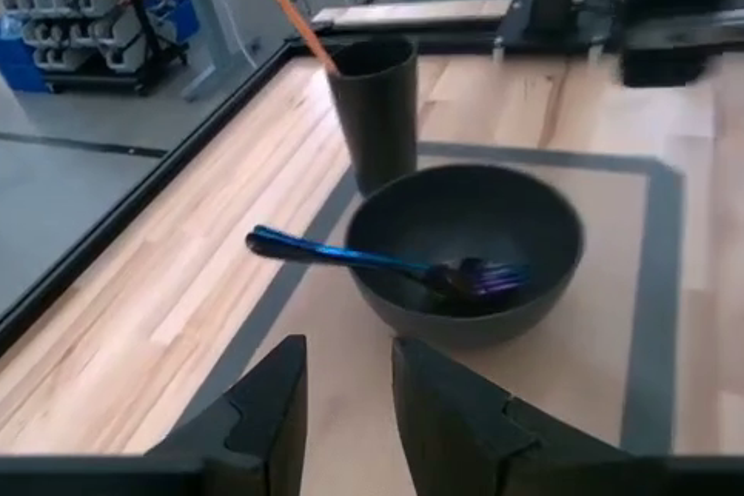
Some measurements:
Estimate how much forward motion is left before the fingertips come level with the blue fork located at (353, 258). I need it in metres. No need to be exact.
Approximately 0.21m.
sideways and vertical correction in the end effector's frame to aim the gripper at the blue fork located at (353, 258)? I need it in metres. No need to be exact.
0.02m right, 0.04m down.
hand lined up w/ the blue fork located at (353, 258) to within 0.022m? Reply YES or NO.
NO.
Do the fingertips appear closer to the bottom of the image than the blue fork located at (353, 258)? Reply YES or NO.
YES.
